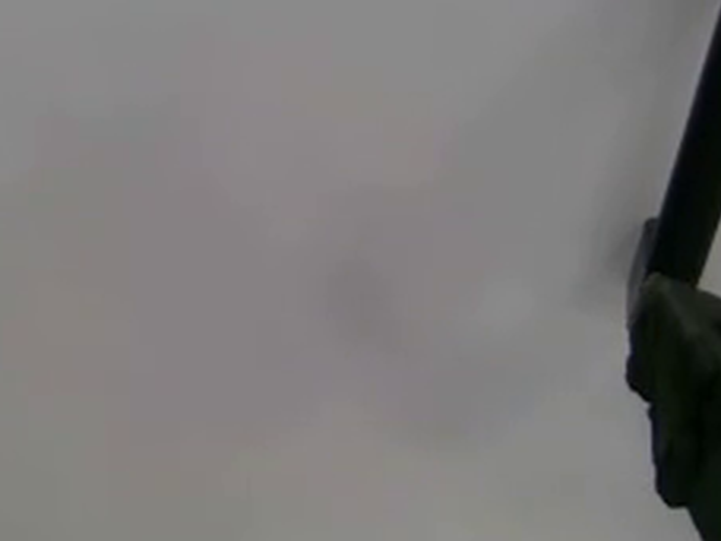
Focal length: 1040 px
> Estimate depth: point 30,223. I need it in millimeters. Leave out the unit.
296
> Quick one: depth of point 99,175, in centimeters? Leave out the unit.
28.0
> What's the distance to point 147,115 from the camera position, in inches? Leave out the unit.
10.5
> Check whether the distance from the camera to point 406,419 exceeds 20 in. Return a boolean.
False
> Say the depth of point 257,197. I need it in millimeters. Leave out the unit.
273
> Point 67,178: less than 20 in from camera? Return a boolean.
True
